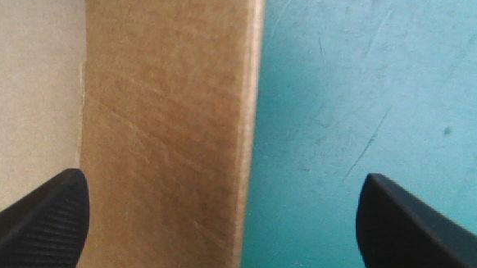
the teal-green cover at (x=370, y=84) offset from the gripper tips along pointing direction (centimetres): 8.9
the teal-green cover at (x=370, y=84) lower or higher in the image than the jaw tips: higher
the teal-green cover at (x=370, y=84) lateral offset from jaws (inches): right: 2.9
